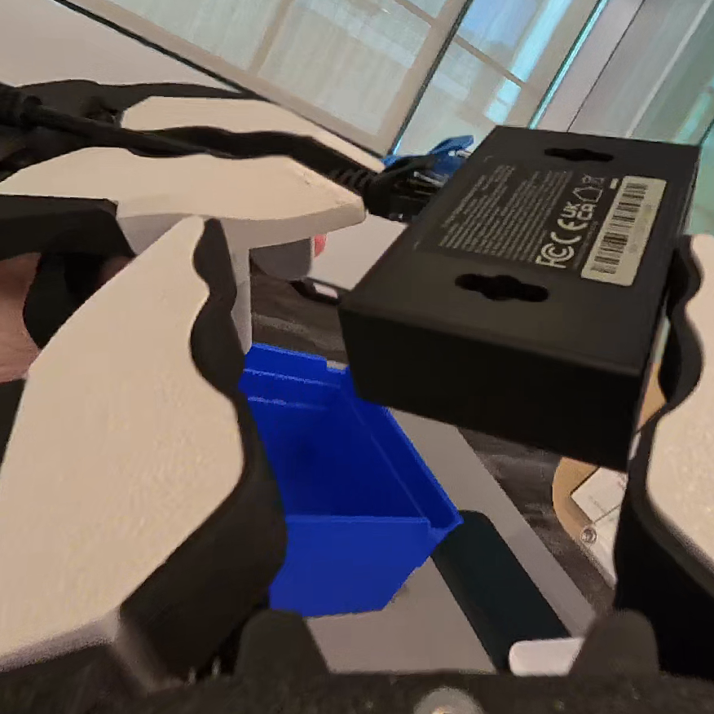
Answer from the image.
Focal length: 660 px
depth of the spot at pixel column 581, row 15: 323 cm
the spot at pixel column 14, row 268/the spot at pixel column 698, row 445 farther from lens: the spot at pixel column 14, row 268
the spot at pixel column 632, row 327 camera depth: 10 cm
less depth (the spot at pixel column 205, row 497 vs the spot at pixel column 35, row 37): the spot at pixel column 205, row 497
